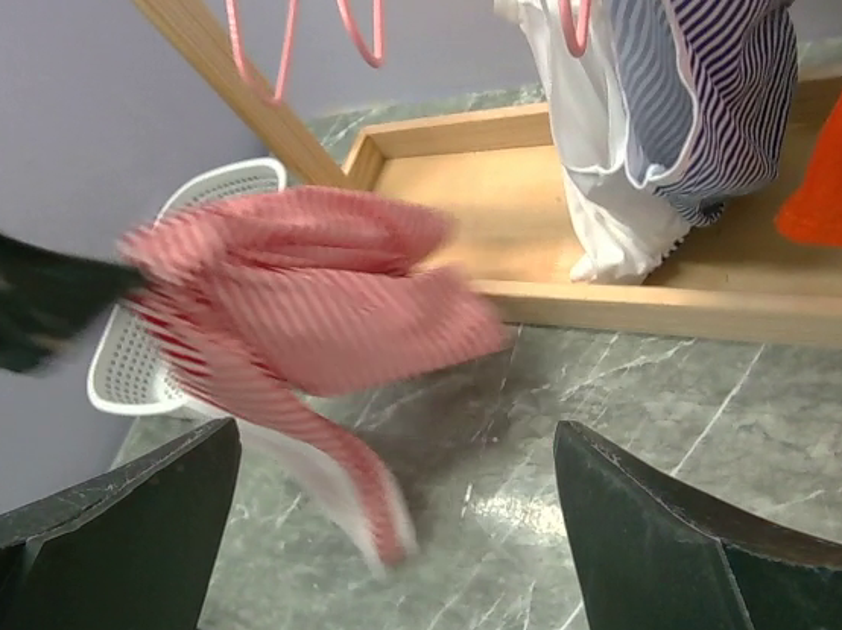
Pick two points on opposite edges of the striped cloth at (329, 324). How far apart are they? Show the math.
Physical span ≈ 22.6 cm
Endpoints: (244, 419), (433, 211)
Apparent span = √((433 − 244)² + (419 − 211)²) = 281 px
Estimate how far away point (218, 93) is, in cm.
56.1
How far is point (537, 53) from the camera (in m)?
0.41
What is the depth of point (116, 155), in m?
0.80
